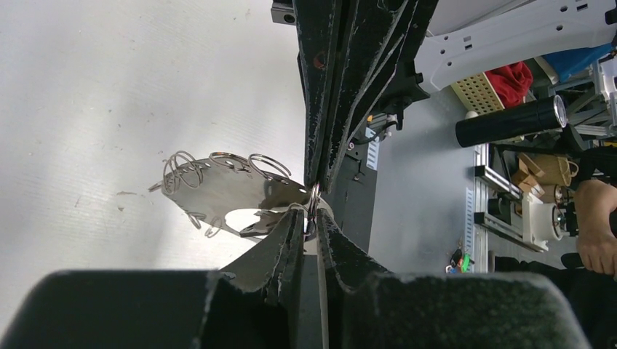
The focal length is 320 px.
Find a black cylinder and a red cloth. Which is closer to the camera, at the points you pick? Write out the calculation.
Black cylinder: at (536, 116), depth ≈ 65.5 cm
Red cloth: at (511, 78), depth ≈ 82.7 cm
Compare the depths: 65.5 < 82.7
Closer to the camera: black cylinder
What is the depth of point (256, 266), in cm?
8.0
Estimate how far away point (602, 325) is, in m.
0.76
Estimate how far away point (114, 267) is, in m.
0.30
